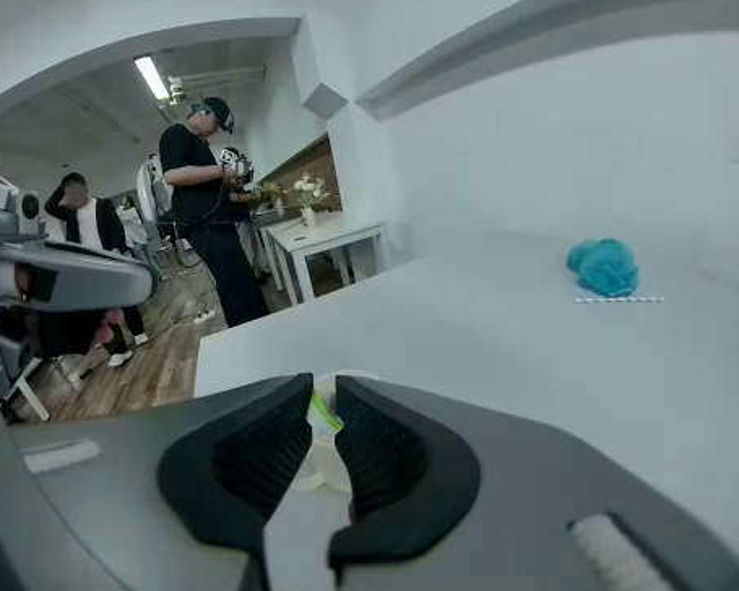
the point at 148,323 camera range	2.04 meters
closest to lens, the point at 449,250 or the point at 291,234	The point at 449,250
Distance (the point at 337,207, the point at 333,125)	0.86 meters
the point at 333,125 vs the point at 138,140 closest	The point at 333,125
